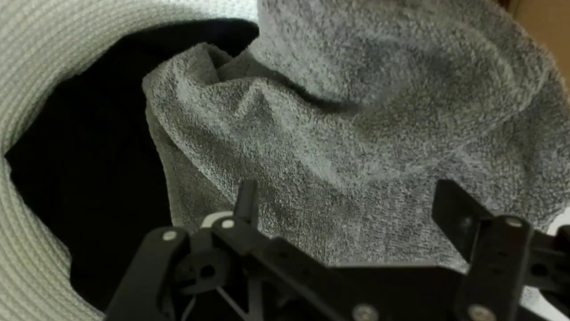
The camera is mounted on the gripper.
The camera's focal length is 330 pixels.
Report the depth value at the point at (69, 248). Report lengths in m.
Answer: Close to 0.350 m.
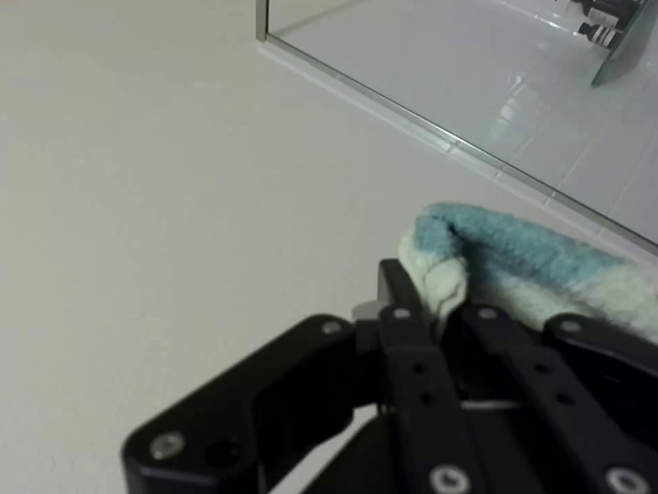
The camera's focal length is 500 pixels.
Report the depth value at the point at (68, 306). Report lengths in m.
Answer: Close to 0.721 m.
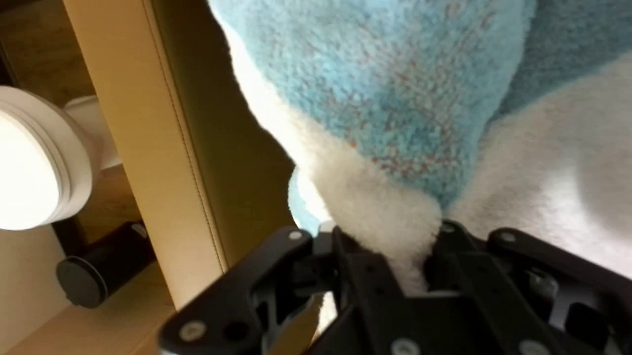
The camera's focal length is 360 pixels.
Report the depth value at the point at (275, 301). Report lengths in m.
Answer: Close to 0.114 m.
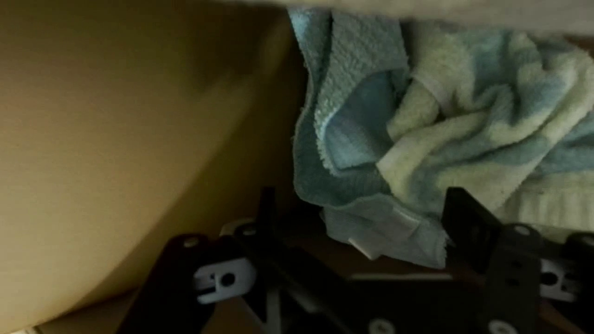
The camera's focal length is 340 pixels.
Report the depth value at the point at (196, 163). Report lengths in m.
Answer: Close to 0.200 m.
